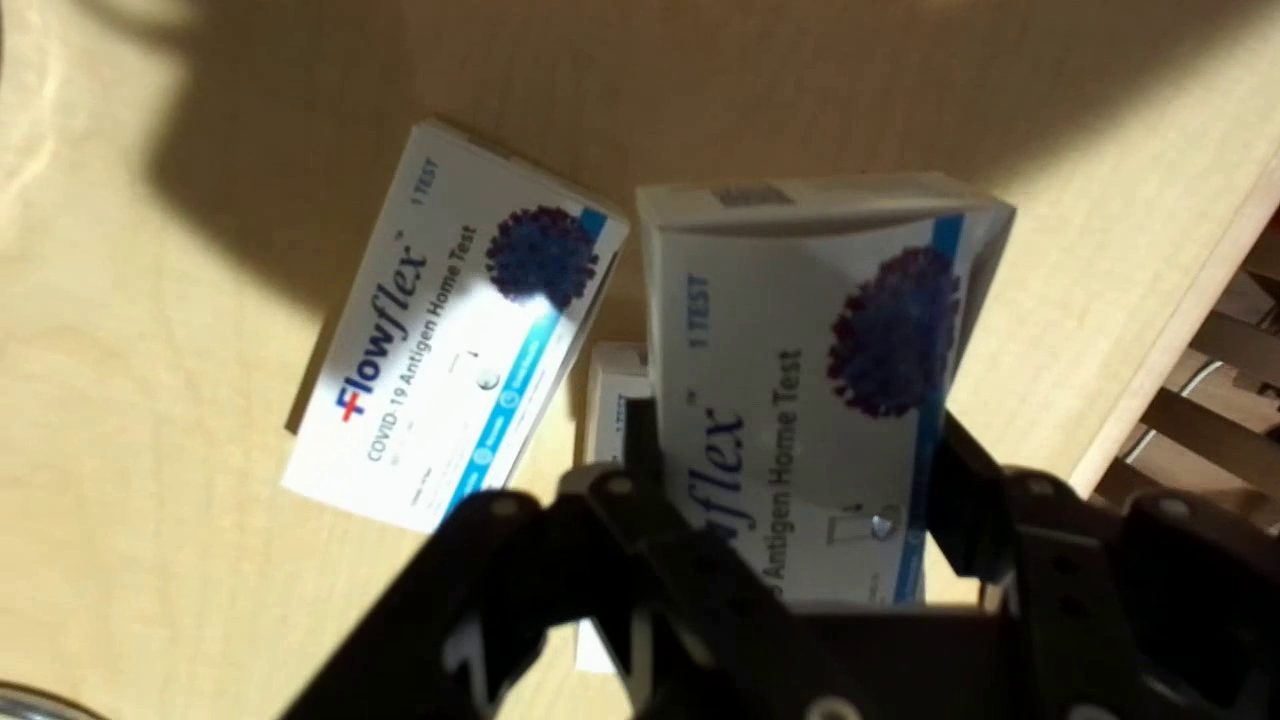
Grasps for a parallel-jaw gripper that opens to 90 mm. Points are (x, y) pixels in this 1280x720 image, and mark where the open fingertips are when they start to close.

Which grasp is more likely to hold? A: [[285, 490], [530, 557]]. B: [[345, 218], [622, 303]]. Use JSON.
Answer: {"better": "B", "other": "slips"}

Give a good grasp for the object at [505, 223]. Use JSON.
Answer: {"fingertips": [[330, 296], [556, 410]]}

